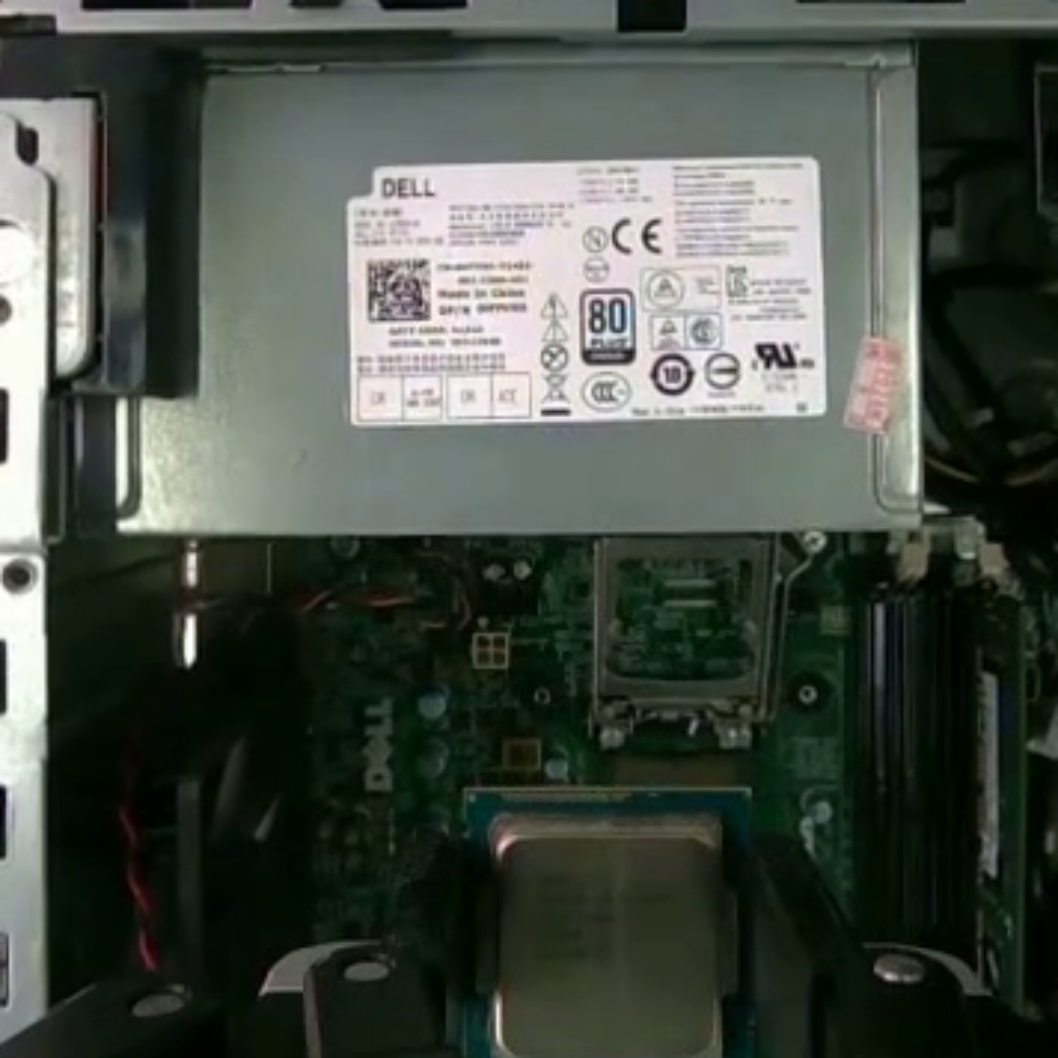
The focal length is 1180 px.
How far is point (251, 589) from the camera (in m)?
0.306
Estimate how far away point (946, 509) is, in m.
0.331
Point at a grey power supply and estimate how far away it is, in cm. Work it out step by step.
Position in the image: (509, 319)
Edges: (200, 291), (913, 291)
Apparent span = 913 - 200 = 713 px
Real span ~ 11.7 cm
Distance = focal length * real span / apparent span = 1180 * 11.7 / 713 = 19.4 cm
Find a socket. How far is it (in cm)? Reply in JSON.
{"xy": [682, 637], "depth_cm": 33.2}
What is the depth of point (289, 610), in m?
0.316
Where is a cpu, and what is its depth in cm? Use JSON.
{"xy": [607, 940], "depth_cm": 14.9}
